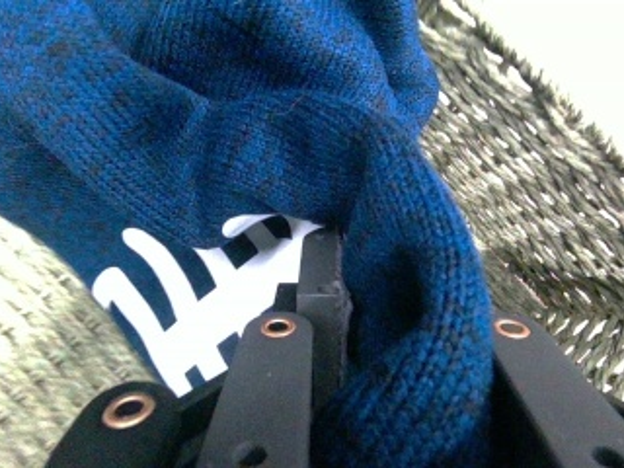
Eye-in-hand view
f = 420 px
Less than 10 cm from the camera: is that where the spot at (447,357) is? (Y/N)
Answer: Y
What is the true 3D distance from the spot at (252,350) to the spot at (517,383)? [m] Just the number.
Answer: 0.040
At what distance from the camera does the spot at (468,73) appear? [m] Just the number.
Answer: 0.136
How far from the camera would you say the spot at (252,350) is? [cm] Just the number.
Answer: 6.8
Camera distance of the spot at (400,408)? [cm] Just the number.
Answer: 5.9
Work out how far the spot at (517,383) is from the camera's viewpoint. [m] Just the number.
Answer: 0.060
